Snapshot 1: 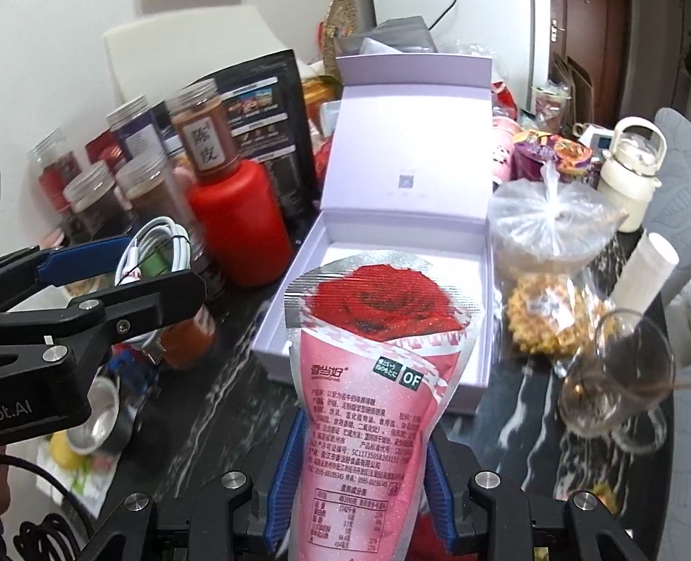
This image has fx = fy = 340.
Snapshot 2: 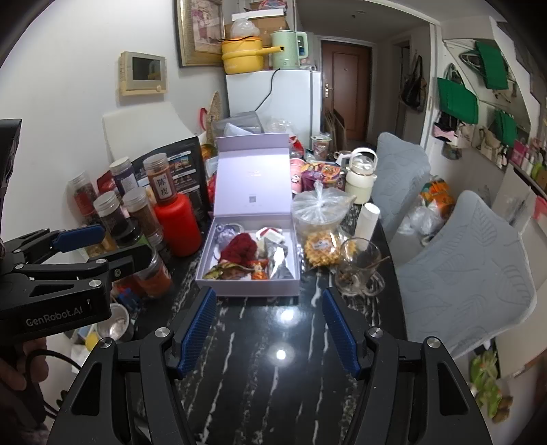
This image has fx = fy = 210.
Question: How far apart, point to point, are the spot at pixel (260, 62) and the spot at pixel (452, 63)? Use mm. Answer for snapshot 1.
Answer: 259 millimeters

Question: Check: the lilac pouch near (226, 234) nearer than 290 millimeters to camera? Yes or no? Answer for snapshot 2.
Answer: No

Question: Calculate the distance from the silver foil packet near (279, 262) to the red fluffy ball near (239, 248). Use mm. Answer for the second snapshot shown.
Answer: I get 95 millimeters.

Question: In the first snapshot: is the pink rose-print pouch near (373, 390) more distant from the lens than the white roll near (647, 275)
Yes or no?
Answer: No

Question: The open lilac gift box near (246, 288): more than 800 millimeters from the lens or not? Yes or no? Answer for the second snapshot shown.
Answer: No

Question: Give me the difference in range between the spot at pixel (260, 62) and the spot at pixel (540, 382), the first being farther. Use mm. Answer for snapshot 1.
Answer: That's about 73 millimeters.

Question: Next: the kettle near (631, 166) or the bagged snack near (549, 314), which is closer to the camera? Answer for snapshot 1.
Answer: The bagged snack, I think.

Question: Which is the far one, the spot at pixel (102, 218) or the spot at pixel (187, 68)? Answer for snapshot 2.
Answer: The spot at pixel (187, 68), it's more distant.

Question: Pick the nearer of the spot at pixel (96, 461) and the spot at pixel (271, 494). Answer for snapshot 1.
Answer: Should be the spot at pixel (271, 494).

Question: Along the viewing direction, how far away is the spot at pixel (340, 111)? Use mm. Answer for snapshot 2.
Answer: Somewhere near 3279 millimeters.

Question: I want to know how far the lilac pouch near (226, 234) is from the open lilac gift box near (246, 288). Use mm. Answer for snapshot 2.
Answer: I get 168 millimeters.

